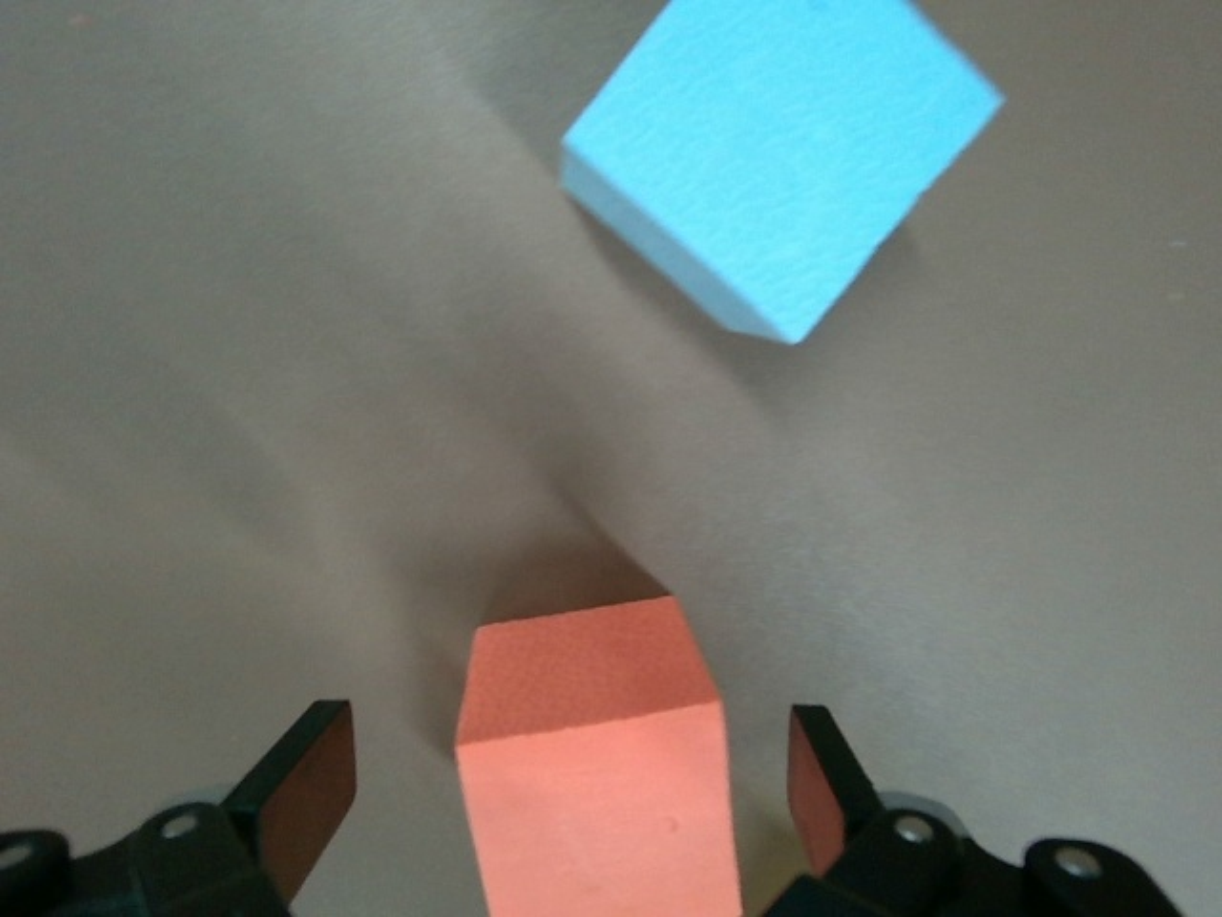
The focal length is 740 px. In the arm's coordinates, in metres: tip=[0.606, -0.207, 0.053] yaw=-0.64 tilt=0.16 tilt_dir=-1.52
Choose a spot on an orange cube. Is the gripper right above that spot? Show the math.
Orange cube: at (594, 765)
Spot straight below the gripper: (569, 740)
Offset right in the picture ≈ 0.005 m
Offset up in the picture ≈ -0.007 m
Picture right, in the arm's axes = (cos(yaw), sin(yaw)) = (cos(-0.64), sin(-0.64)) = (0.802, -0.597)
Picture up, in the arm's axes = (-sin(yaw), cos(yaw)) = (0.597, 0.802)
Move = offset right * picture right + offset up * picture up = 0.005 * (0.802, -0.597) + (-0.007) * (0.597, 0.802) = (0.000, -0.009) m
New position = tip + move = (0.606, -0.207) + (0.000, -0.009) = (0.606, -0.216) m
Distance to move = sqrt(0.000^2 + (-0.009)^2) = 0.009 m
Lined up (within 0.02 m)? 0.009 < 0.02, so yes
